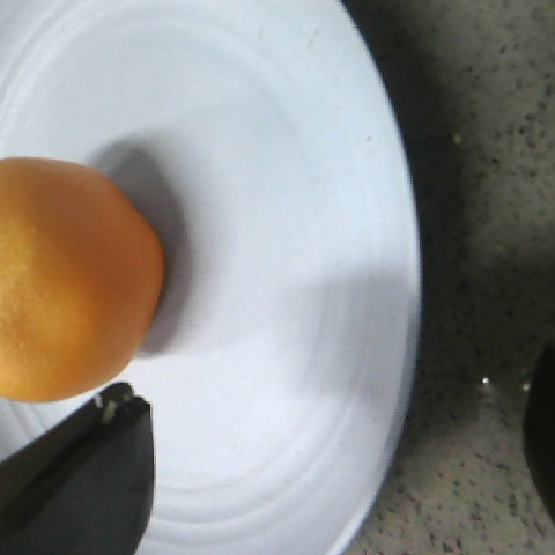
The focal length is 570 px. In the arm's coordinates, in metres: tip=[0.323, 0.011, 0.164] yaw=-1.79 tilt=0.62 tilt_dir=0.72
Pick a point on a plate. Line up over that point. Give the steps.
Plate: at (237, 116)
Where the gripper would land: (386, 394)
Offset right in the picture ≈ -0.059 m
Offset up in the picture ≈ 0.080 m
Picture right, in the arm's axes = (cos(yaw), sin(yaw)) = (cos(-1.79), sin(-1.79)) = (-0.217, -0.976)
Picture up, in the arm's axes = (-sin(yaw), cos(yaw)) = (0.976, -0.217)
Move = offset right × picture right + offset up × picture up = -0.059 × (-0.217, -0.976) + 0.080 × (0.976, -0.217) = (0.091, 0.040) m
Target = tip + move = (0.323, 0.011) + (0.091, 0.040) = (0.414, 0.051) m
Length of the move = √(0.091² + 0.040²) = 0.099 m
Lined up before the move (within 0.02 m)? 0.099 ≥ 0.02, so no
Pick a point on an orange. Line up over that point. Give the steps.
Orange: at (60, 260)
Where the gripper would land: (386, 394)
Offset right in the picture ≈ -0.087 m
Offset up in the picture ≈ 0.035 m
Picture right, in the arm's axes = (cos(yaw), sin(yaw)) = (cos(-1.79), sin(-1.79)) = (-0.217, -0.976)
Picture up, in the arm's axes = (-sin(yaw), cos(yaw)) = (0.976, -0.217)
Move = offset right × picture right + offset up × picture up = -0.087 × (-0.217, -0.976) + 0.035 × (0.976, -0.217) = (0.053, 0.077) m
Target = tip + move = (0.323, 0.011) + (0.053, 0.077) = (0.376, 0.088) m
Length of the move = √(0.053² + 0.077²) = 0.093 m
Lined up before the move (within 0.02 m)? 0.093 ≥ 0.02, so no
